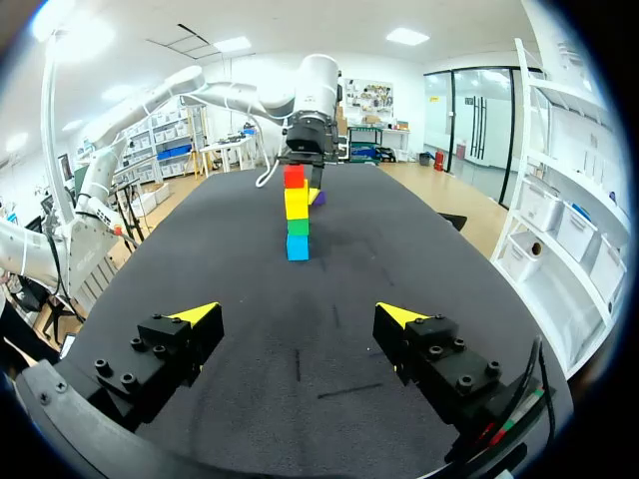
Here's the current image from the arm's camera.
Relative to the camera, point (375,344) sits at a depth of 0.18 m.
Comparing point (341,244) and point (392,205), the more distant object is point (392,205).
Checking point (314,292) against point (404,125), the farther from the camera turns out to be point (404,125).
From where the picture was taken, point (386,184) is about 0.61 m away.
